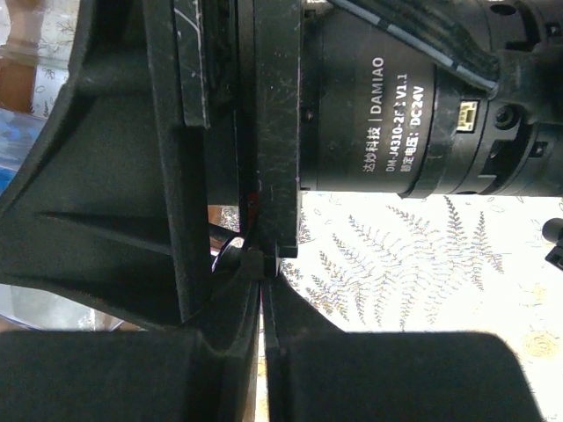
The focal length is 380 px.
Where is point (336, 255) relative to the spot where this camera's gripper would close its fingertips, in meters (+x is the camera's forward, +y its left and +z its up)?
(0.160, -0.052, -0.016)

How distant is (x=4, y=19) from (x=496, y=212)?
441 millimetres

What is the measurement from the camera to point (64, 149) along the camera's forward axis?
0.098 m

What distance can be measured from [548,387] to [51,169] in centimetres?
35.1

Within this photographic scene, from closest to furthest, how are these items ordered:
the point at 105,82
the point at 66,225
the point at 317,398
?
the point at 317,398, the point at 105,82, the point at 66,225

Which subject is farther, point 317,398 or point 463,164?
point 463,164

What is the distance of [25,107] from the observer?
0.346 m

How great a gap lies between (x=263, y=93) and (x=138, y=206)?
0.153 feet

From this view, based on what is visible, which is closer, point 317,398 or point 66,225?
point 317,398

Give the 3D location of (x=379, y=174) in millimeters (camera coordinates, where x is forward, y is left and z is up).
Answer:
(106, -27, 10)

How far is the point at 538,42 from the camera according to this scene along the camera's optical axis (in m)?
0.095

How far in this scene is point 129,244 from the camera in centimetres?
10.7

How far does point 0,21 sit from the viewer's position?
324mm

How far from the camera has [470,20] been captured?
3.83 inches

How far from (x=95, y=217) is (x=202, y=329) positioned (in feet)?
0.166

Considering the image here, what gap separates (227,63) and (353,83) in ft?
0.104

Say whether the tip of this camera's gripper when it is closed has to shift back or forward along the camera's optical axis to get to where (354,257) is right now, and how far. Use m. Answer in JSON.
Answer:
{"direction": "forward", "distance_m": 0.157}

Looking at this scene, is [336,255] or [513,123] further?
[336,255]

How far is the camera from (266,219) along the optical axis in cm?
9.9

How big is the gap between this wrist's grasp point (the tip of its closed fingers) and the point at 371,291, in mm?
181

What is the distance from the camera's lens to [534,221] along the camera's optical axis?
279 mm

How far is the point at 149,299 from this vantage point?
0.107m

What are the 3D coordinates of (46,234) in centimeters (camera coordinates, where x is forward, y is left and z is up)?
(10.9, 7.0, -0.7)

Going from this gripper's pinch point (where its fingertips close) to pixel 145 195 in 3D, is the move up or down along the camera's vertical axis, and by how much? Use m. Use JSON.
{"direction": "up", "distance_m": 0.025}

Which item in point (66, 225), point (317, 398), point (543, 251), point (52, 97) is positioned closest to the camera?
point (317, 398)

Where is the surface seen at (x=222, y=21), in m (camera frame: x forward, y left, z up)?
(0.082, 0.013, 0.041)

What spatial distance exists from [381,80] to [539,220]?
0.813ft
